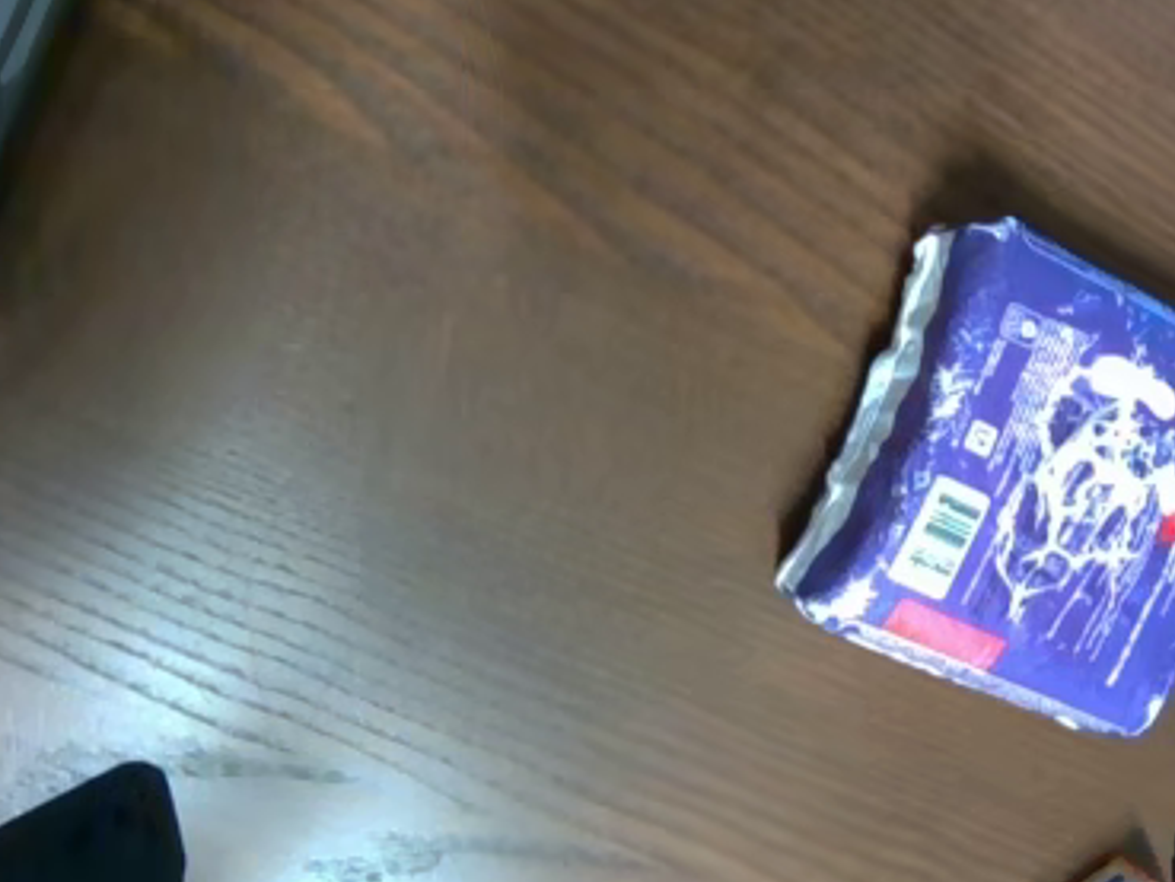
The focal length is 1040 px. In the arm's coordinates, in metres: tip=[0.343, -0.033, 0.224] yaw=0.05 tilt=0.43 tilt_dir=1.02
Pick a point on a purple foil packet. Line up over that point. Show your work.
Purple foil packet: pixel (1071, 425)
Spot straight below the gripper: (477, 492)
Offset right in the image ≈ 0.165 m
Offset up in the image ≈ 0.024 m
Image right, in the arm's axes = (cos(yaw), sin(yaw)) = (cos(0.05), sin(0.05)) = (0.999, 0.050)
Image up, in the arm's axes = (-sin(yaw), cos(yaw)) = (-0.050, 0.999)
Move = offset right · image right + offset up · image up = 0.165 · (0.999, 0.050) + 0.024 · (-0.050, 0.999) = (0.164, 0.032) m
New position = tip + move = (0.343, -0.033) + (0.164, 0.032) = (0.507, -0.001) m
Distance to move = √(0.164² + 0.032²) = 0.167 m
Lined up to begin with (within 0.02 m)? 0.167 ≥ 0.02, so no
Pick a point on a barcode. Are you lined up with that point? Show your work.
Barcode: pixel (937, 542)
Spot straight below the gripper: (477, 492)
Offset right in the image ≈ 0.126 m
Offset up in the image ≈ -0.010 m
Image right, in the arm's axes = (cos(yaw), sin(yaw)) = (cos(0.05), sin(0.05)) = (0.999, 0.050)
Image up, in the arm's axes = (-sin(yaw), cos(yaw)) = (-0.050, 0.999)
Move = offset right · image right + offset up · image up = 0.126 · (0.999, 0.050) + (-0.010) · (-0.050, 0.999) = (0.126, -0.004) m
New position = tip + move = (0.343, -0.033) + (0.126, -0.004) = (0.469, -0.037) m
Distance to move = √(0.126² + (-0.004)²) = 0.126 m
Lined up (within 0.02 m)? 0.126 ≥ 0.02, so no
